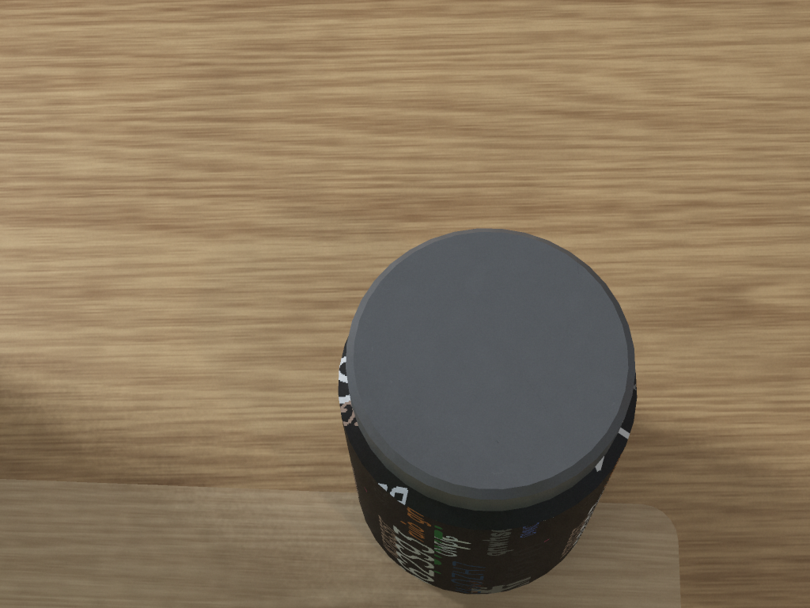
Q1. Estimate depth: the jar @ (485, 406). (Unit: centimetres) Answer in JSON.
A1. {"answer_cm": 30.1}

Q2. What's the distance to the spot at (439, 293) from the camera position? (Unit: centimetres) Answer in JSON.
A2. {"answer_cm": 31.2}

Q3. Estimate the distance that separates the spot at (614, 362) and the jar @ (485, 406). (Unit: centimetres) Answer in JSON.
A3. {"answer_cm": 3.3}

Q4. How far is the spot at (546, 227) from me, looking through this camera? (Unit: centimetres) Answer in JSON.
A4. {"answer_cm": 44.5}

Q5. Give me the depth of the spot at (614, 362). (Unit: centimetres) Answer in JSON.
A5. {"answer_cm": 30.4}

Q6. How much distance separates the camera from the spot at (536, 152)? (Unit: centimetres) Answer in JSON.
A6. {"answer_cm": 45.7}

